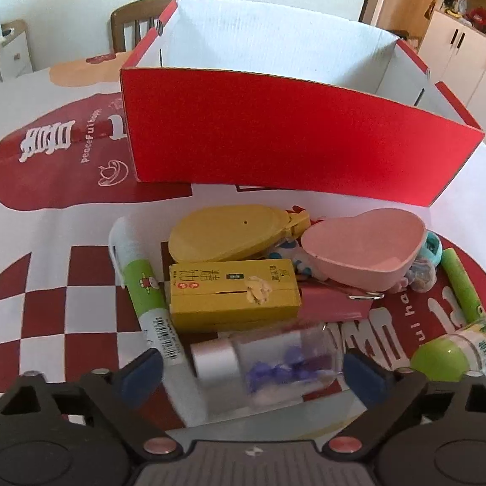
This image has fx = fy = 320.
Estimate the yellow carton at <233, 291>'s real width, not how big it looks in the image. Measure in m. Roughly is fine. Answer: 0.04 m
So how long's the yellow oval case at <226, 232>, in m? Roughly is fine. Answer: 0.09 m
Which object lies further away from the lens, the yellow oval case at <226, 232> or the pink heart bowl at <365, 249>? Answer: the yellow oval case
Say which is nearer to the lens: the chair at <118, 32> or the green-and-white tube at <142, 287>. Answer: the green-and-white tube
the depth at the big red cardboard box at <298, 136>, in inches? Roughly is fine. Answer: 8 in
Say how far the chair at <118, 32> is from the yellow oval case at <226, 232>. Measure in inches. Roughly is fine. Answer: 40 in
